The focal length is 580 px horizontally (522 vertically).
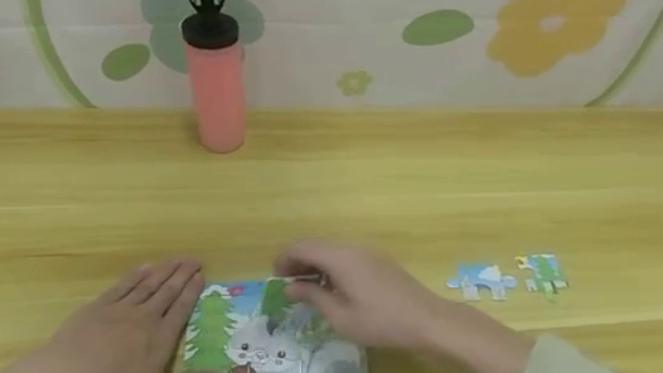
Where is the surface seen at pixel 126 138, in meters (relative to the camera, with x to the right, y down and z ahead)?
(-0.220, -0.057, 0.640)

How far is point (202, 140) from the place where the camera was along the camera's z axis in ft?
2.06

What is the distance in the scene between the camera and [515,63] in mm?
678

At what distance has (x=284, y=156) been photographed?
2.080ft

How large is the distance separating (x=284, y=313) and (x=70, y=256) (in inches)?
8.05

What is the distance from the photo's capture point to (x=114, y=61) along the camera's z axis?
0.63 meters

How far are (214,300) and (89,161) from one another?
21.3cm

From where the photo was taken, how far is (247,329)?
19.83 inches

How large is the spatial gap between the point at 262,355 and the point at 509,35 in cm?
45.5

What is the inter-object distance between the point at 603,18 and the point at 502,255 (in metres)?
0.32

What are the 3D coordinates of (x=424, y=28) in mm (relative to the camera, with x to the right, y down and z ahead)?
(100, -189, 624)

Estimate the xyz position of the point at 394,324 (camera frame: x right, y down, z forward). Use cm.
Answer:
(4.2, 10.3, 39.3)

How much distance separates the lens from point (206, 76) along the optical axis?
56.4 cm

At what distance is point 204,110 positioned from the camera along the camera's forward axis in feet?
1.94

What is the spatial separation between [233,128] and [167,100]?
0.12 metres

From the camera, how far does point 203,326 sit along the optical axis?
0.50 metres

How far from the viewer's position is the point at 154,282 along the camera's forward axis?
19.76 inches
